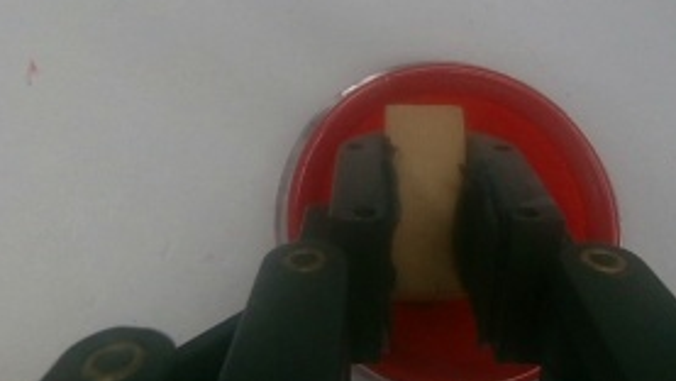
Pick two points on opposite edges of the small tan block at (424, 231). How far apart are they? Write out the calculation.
True size ≈ 3.6 cm
Endpoints: (424, 106), (424, 301)
Size in the image = 301 − 106 = 195 px
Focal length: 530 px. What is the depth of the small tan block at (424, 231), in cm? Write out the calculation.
Distance = focal length × true size / size in the image = 530 × 3.6 / 195 = 9.8 cm
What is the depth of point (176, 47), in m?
0.142
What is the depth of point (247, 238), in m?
0.128
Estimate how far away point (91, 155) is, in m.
0.130
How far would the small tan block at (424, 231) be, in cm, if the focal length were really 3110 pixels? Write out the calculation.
Distance = focal length × true size / size in the image = 3110 × 3.6 / 195 = 57.4 cm
